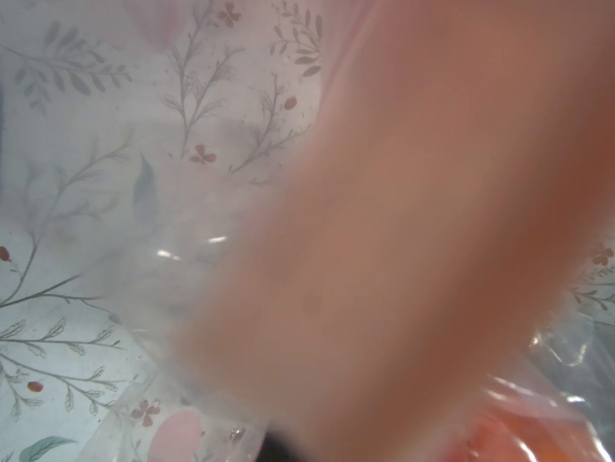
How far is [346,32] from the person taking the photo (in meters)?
0.148

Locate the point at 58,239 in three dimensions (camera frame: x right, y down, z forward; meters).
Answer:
(-0.138, 0.005, 0.137)

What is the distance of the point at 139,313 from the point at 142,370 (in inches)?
1.24

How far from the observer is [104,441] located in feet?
0.473

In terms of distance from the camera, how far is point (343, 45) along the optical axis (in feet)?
0.485

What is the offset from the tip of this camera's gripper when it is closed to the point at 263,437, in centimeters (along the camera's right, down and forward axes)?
(-2.3, 6.4, 5.7)

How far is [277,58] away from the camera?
0.145 m

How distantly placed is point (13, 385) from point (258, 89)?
8.15 inches

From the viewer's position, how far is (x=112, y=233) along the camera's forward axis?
0.459 feet

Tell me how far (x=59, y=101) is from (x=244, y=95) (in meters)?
0.099

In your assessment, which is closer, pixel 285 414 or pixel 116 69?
pixel 285 414

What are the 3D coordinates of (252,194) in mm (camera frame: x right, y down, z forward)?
(-31, -19, 146)

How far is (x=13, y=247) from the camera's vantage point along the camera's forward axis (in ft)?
0.445

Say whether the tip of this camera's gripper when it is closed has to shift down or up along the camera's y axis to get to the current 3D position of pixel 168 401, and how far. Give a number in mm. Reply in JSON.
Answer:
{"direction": "down", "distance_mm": 42}

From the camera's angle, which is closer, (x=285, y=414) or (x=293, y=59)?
(x=285, y=414)

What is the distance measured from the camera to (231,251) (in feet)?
0.481

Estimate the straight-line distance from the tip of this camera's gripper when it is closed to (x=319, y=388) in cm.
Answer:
7.1

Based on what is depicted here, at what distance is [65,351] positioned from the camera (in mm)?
140

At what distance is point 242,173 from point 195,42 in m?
0.071

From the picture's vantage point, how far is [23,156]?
134 millimetres

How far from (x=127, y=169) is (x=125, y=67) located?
0.169ft

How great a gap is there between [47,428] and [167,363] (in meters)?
0.075

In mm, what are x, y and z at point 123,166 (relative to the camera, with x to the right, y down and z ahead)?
(-102, -33, 139)

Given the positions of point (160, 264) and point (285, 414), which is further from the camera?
point (160, 264)

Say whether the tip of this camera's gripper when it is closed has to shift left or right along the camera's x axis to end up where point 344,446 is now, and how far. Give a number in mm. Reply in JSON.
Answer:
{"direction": "right", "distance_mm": 26}
